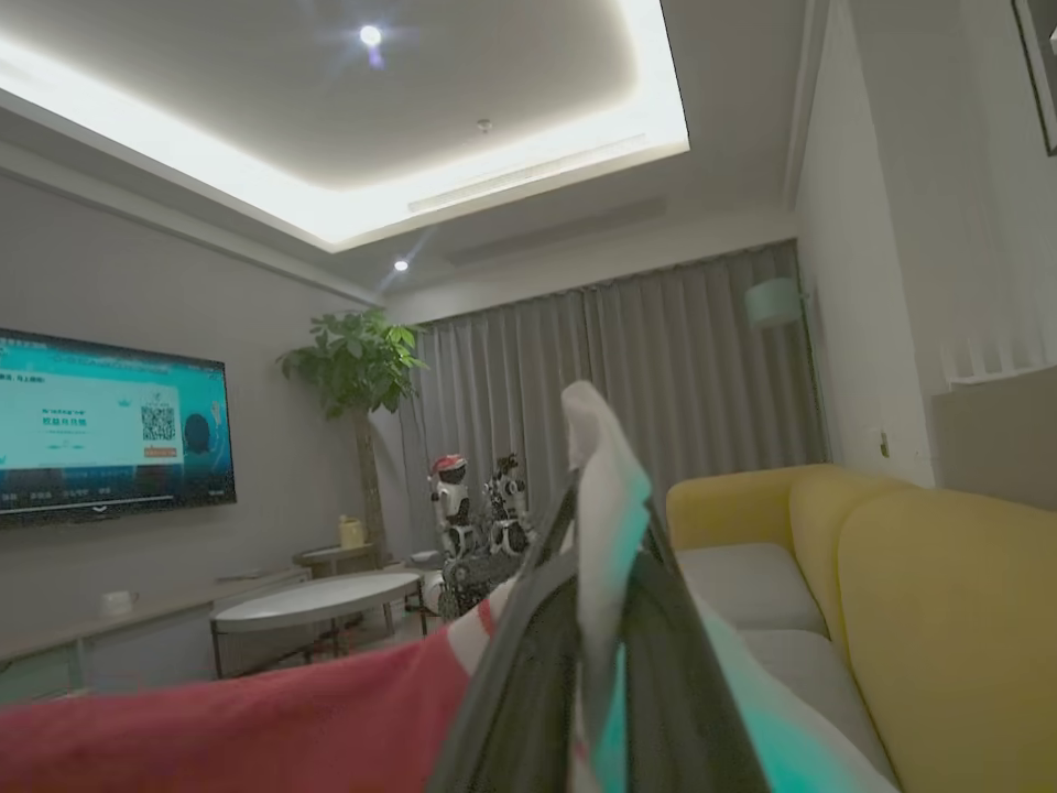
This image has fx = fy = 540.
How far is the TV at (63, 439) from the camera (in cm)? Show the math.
Real size ≈ 70.1 cm
Edges: (63, 339), (63, 521)
Size in pixels = 521 - 339 = 182 px
Distance = focal length · real size / size in pixels = 540 · 70.1 / 182 = 208.0 cm
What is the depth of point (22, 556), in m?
1.855
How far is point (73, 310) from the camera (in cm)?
217.6
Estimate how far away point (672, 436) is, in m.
3.635
